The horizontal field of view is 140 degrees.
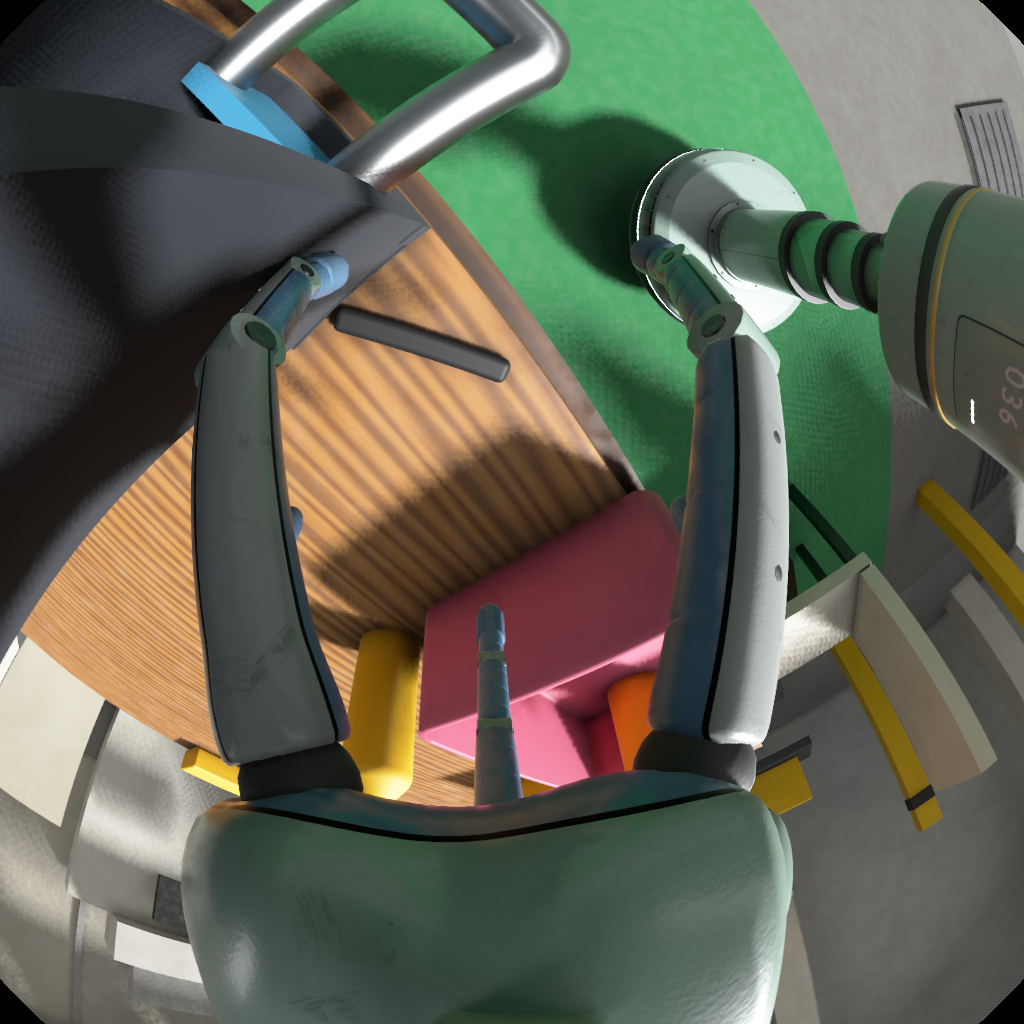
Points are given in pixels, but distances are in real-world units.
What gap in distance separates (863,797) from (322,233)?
4709 mm

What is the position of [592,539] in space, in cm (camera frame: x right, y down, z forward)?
(7.5, 2.6, 38.3)

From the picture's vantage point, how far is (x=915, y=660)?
722 mm

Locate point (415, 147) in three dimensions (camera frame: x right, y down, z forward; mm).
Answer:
(-40, -152, 124)

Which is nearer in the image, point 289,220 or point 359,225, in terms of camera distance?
point 289,220

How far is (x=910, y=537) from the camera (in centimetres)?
168.8

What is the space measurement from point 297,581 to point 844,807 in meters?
4.634

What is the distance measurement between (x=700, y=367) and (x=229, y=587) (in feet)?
0.251

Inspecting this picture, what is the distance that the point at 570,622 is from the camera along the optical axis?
333 millimetres

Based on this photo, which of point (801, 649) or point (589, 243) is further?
point (801, 649)

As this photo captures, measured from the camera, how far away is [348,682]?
1.879ft

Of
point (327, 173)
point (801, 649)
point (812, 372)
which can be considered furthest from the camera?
point (801, 649)

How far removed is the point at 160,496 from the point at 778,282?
939 mm

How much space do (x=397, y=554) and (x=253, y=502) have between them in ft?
1.278

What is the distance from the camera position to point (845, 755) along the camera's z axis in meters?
2.580

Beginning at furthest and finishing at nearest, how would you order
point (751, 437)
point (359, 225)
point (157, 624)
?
point (157, 624) > point (359, 225) > point (751, 437)

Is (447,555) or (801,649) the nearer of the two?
(447,555)

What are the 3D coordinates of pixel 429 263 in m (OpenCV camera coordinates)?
(-0.060, -0.179, 0.261)

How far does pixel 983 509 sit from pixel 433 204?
385.4 cm

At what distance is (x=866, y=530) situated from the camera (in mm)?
1586

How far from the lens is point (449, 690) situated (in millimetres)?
360

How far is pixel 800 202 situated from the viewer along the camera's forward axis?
1.891 ft

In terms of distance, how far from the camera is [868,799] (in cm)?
213.7
